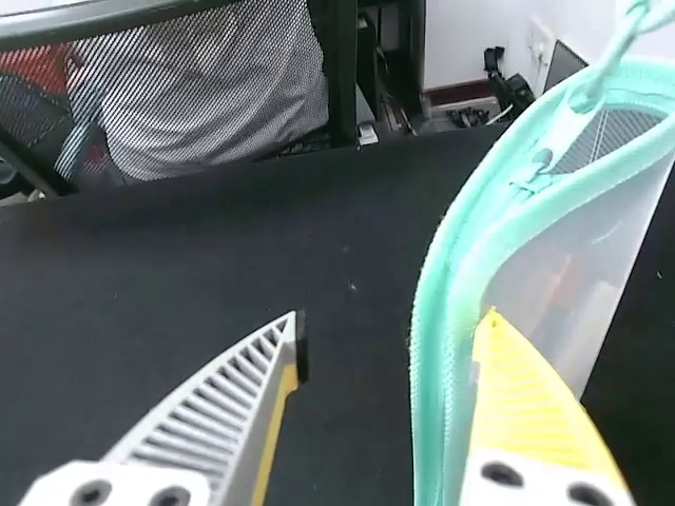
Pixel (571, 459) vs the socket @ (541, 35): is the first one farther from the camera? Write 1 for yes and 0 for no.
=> 0
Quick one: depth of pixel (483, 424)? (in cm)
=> 9.0 cm
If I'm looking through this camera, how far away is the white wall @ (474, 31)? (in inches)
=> 54.8 in
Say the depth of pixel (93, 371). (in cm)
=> 34.8 cm
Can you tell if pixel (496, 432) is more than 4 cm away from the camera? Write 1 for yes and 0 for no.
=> 1
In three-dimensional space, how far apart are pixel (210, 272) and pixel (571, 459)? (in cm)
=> 34.5 cm
